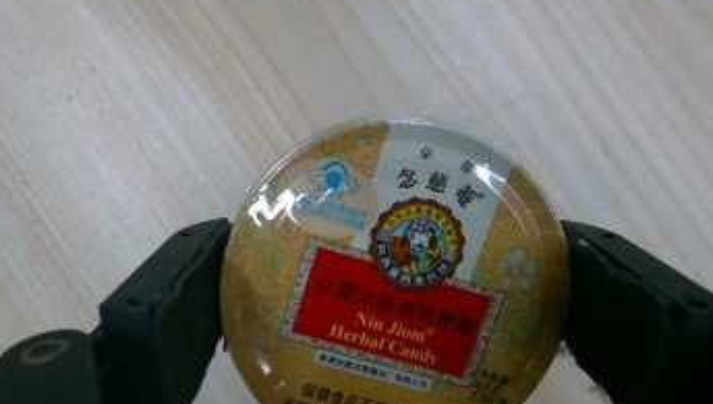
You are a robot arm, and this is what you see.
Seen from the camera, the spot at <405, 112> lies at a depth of 0.13 meters.
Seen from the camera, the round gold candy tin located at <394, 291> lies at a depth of 0.08 meters.
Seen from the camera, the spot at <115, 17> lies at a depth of 0.13 meters.
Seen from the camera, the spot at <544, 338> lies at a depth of 0.08 meters.
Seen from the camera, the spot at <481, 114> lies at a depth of 0.13 meters.
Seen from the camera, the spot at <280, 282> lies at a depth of 0.08 meters.
